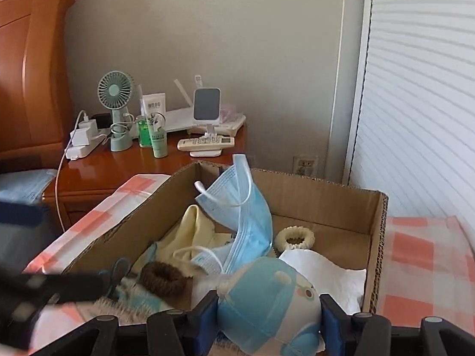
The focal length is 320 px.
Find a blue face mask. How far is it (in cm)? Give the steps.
Location: (232, 201)
Edges: (207, 213), (271, 216)
Span in the image = √((271 - 207)² + (216 - 213)²) = 64 px
Physical span ≈ 6.8 cm
Distance from the camera = focal length · physical span / span in the image = 320 · 6.8 / 64 = 34.0 cm
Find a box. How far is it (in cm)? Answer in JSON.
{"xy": [346, 219], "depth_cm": 39.0}
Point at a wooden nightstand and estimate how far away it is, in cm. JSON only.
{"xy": [87, 180], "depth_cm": 63.8}
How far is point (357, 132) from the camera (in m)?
0.913
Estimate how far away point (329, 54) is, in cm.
84.5
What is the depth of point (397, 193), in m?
0.671
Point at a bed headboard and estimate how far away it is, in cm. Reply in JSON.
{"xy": [25, 61], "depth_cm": 59.3}
